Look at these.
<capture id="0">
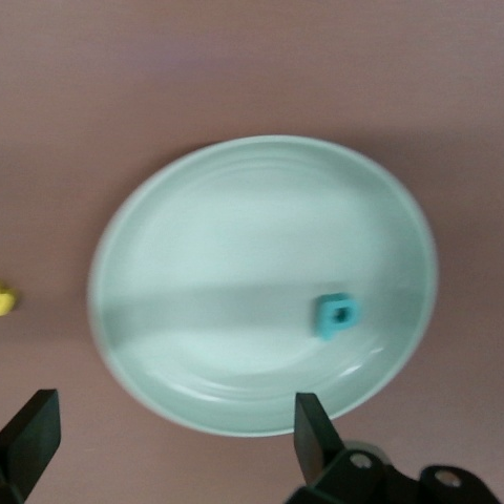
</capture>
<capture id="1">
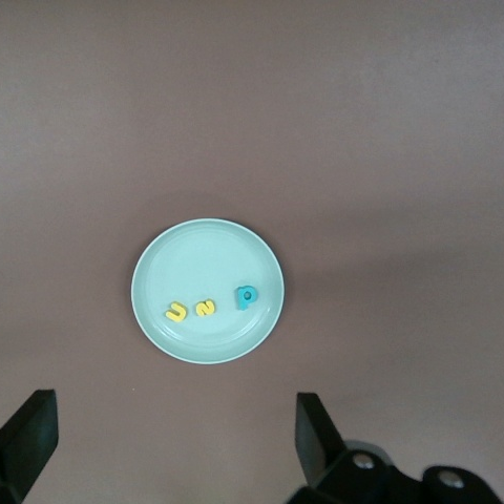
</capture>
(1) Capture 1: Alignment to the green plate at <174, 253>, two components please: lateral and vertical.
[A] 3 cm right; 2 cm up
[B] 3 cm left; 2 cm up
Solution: B
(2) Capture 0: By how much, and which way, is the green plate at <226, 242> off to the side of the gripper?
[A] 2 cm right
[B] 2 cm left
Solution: A
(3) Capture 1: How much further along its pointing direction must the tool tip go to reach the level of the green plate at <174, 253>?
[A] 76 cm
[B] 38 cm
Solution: B
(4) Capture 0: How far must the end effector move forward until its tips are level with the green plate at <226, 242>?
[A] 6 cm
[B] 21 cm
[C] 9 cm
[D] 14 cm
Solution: C
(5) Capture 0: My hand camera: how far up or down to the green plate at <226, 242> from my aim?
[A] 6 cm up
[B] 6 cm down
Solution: A
